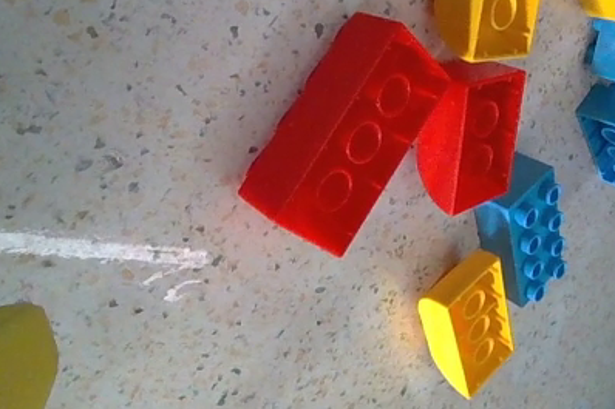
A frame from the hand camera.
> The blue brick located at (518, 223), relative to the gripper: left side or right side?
The blue brick located at (518, 223)? right.
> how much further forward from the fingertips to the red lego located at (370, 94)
About 3.4in.
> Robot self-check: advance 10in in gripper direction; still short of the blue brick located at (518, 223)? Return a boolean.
false
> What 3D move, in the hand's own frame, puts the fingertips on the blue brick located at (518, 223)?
It's 2.7in to the right, 3.0in down and 5.3in forward in the gripper's frame.
